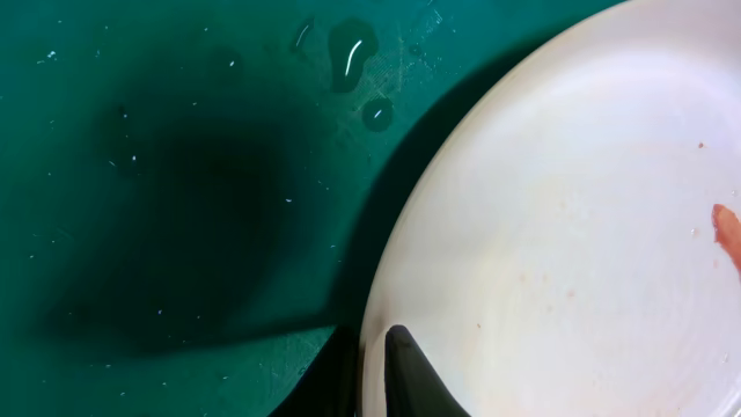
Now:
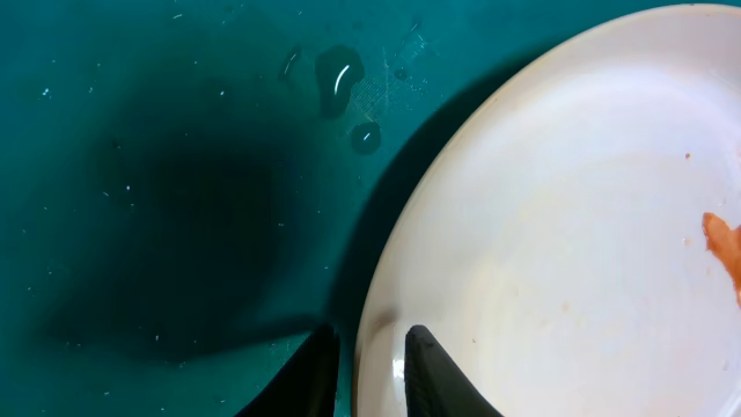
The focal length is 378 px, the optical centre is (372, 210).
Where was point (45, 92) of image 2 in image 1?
[51, 54]
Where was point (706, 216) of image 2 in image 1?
[716, 207]
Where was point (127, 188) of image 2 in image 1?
[134, 158]
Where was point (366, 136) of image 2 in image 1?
[378, 112]
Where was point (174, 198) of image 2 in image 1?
[180, 169]
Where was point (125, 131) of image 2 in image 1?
[132, 98]
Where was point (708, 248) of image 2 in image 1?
[716, 240]
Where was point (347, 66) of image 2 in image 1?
[361, 40]
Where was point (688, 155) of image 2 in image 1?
[701, 145]
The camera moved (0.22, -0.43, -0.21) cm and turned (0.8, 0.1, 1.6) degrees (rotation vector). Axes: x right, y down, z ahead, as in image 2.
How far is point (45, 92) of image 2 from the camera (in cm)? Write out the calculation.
In image 1: (51, 54)
Lens distortion: small
With the camera's turn undone = (51, 54) rotated by (-0.8, -0.1, -1.6) degrees = (47, 69)
Parallax in y = 69 - 92 = -23 px
Pixels from centre = 69 - 210 = -141 px
Depth = (focal length * move down - pixels from centre * move ahead) / parallax = (378 * (-0.43) - (-141) * (-0.21)) / (-23) = (-162.54 - 29.61) / (-23) = -192.15 / (-23) = 8.4 cm
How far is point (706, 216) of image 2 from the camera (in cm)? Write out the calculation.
In image 1: (716, 207)
Lens distortion: small
With the camera's turn undone = (716, 207) rotated by (-0.8, -0.1, -1.6) degrees = (715, 203)
Parallax in y = 203 - 216 = -13 px
Pixels from centre = 203 - 210 = -7 px
Depth = (focal length * move down - pixels from centre * move ahead) / parallax = (378 * (-0.43) - (-7) * (-0.21)) / (-13) = (-162.54 - 1.47) / (-13) = -164.01 / (-13) = 12.6 cm
